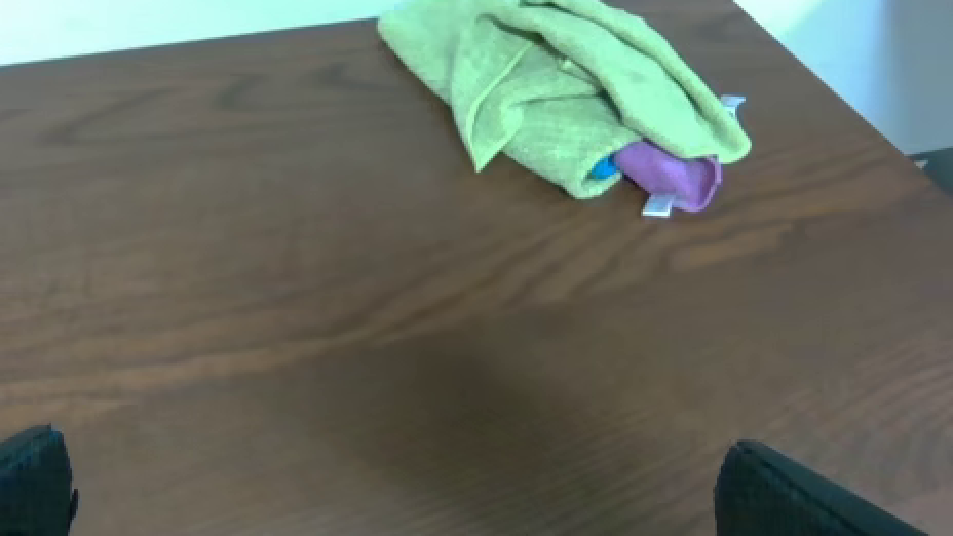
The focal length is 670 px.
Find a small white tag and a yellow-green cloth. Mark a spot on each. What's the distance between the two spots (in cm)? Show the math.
Small white tag: at (656, 208), depth ~ 48.9 cm
Yellow-green cloth: at (561, 81), depth ~ 49.8 cm
Difference in the image plane ~ 11.7 cm
Depth difference = 49.8 - 48.9 = 0.9 cm
Straight-line distance = sqrt(difference in the image plane**2 + depth difference**2) = sqrt(11.7**2 + 0.9**2) = 11.7 cm
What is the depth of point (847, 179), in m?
0.54
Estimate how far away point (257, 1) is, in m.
0.63
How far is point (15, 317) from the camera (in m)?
0.42
